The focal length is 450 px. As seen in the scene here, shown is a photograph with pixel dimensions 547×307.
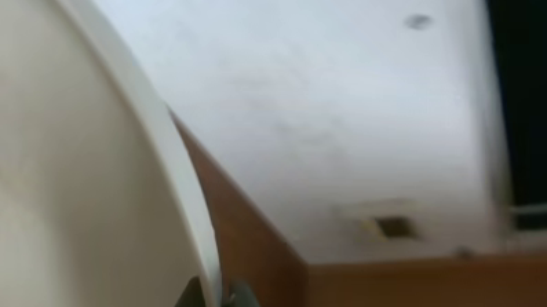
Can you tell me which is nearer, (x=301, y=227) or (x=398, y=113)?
(x=398, y=113)

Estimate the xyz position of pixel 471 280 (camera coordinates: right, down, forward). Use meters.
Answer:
(0.361, 0.233, 0.884)

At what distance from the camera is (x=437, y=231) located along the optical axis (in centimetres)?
83.8

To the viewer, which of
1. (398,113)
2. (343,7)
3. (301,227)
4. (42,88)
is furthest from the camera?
(301,227)

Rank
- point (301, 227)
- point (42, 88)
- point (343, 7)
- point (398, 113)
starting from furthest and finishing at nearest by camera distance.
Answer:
point (301, 227), point (398, 113), point (343, 7), point (42, 88)

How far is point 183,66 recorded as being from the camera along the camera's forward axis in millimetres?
545

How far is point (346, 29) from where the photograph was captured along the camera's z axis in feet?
1.609

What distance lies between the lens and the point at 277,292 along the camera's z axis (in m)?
0.846

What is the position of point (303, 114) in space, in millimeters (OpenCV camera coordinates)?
(38, -52, 605)

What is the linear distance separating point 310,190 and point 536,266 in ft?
1.445

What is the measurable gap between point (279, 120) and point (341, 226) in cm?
31.3

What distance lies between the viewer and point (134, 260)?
102 millimetres

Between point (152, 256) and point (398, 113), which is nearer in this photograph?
point (152, 256)

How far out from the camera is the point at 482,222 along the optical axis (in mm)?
802

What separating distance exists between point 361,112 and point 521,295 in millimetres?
505

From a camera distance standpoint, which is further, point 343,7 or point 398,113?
point 398,113

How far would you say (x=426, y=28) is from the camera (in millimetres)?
487

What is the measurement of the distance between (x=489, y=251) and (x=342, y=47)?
579 millimetres

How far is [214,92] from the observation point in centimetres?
58.2

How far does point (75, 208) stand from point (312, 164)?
60.2 cm

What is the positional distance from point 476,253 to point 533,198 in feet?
0.526

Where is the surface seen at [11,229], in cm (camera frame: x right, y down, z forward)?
(-6.7, 2.0, 10.8)

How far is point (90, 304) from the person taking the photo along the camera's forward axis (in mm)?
109
